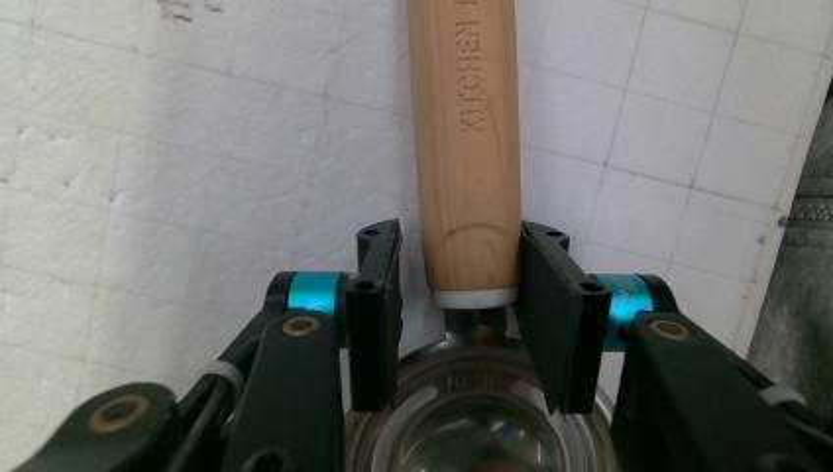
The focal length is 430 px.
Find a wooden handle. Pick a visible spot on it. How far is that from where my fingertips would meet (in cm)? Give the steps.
Where the fingertips would meet: pixel (453, 264), depth: about 11.4 cm
Wooden handle: pixel (460, 30), depth: about 8.7 cm
Ahead = object depth - fingertip depth = 8.7 - 11.4 = -2.7 cm
Right of the fingertips: about -0.1 cm
Down from the fingertips: about -4.9 cm
Total distance = sqrt(ahead^2 + right^2 + down^2) = sqrt((-2.7)^2 + (-0.1)^2 + (-4.9)^2) = 5.6 cm
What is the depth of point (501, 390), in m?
0.10
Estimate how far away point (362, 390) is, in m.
0.07
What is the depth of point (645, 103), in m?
0.11
